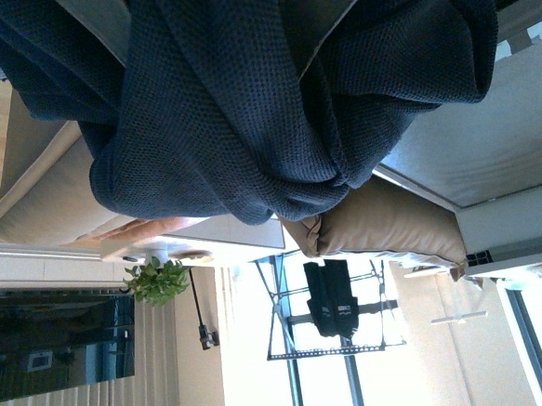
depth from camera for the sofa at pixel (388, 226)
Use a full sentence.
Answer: The sofa at pixel (388, 226) is at a depth of 0.774 m.
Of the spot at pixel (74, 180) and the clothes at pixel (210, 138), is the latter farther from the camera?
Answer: no
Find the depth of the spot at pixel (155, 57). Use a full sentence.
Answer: The estimated depth of the spot at pixel (155, 57) from the camera is 0.063 m.
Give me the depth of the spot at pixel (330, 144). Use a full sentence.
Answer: The range from the camera to the spot at pixel (330, 144) is 0.084 m.
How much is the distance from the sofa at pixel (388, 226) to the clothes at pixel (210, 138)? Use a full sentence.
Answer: In the real scene, the sofa at pixel (388, 226) and the clothes at pixel (210, 138) are separated by 0.751 m, point to point.
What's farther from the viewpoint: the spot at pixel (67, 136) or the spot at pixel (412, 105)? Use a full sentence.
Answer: Between the spot at pixel (67, 136) and the spot at pixel (412, 105), the greater distance from the camera belongs to the spot at pixel (67, 136).
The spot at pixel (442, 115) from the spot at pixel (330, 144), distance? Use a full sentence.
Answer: The actual distance between the spot at pixel (442, 115) and the spot at pixel (330, 144) is close to 0.295 m.
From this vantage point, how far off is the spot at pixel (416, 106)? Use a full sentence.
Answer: As far as I can tell, the spot at pixel (416, 106) is 0.092 m from the camera.
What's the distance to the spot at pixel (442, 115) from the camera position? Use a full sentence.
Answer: The picture puts the spot at pixel (442, 115) at a depth of 0.334 m.
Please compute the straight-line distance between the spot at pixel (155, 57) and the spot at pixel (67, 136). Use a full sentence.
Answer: The spot at pixel (155, 57) and the spot at pixel (67, 136) are 0.690 m apart.
